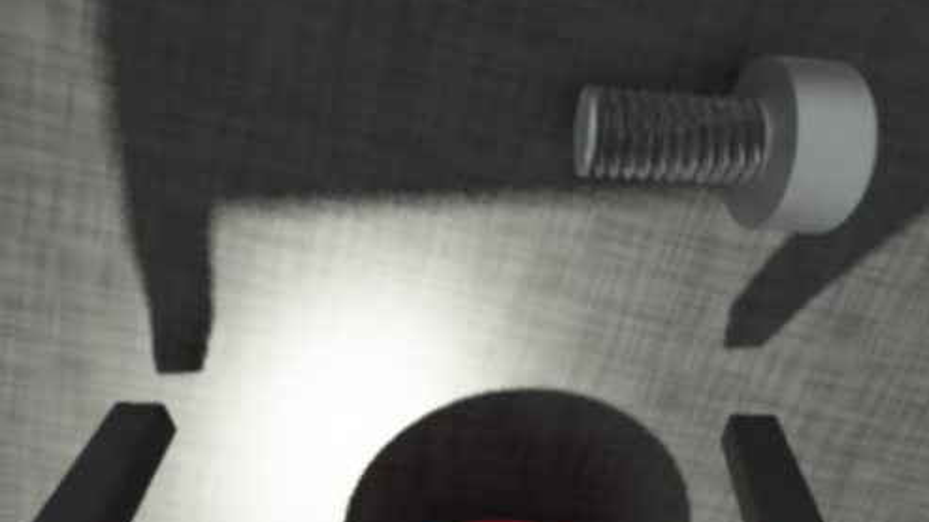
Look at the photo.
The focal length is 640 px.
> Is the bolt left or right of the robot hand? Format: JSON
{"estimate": "right"}
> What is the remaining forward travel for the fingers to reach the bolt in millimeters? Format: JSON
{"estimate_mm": 15}
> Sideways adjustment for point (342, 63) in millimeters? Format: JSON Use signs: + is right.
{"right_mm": -19}
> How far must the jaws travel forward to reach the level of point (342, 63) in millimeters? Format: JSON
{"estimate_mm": 35}
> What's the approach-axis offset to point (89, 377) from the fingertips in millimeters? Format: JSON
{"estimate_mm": 10}
